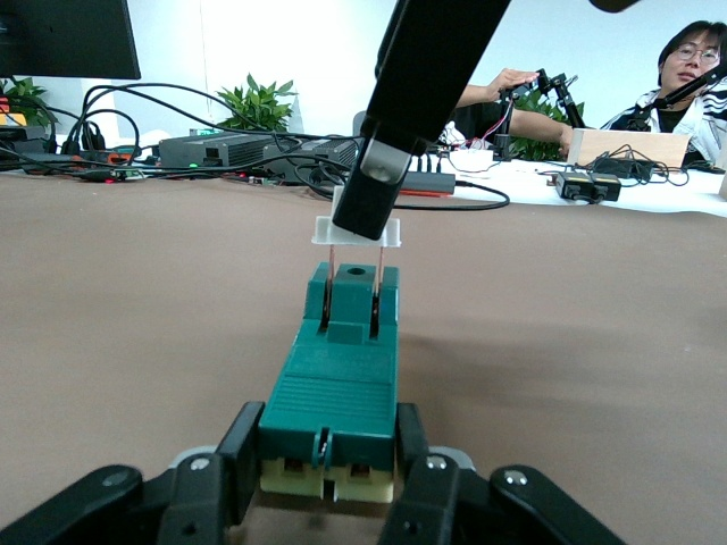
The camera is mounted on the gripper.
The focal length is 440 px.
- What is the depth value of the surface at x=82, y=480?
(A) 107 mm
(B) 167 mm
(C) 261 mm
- (A) 107 mm
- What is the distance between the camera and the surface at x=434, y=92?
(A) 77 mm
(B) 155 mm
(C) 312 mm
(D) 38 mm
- (B) 155 mm
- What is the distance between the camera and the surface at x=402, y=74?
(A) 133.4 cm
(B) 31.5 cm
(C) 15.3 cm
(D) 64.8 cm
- (C) 15.3 cm
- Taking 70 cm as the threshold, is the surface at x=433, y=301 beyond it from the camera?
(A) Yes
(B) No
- (B) No
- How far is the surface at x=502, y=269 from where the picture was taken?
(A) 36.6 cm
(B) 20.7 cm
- (A) 36.6 cm
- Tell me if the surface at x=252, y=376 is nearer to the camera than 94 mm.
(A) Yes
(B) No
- (B) No
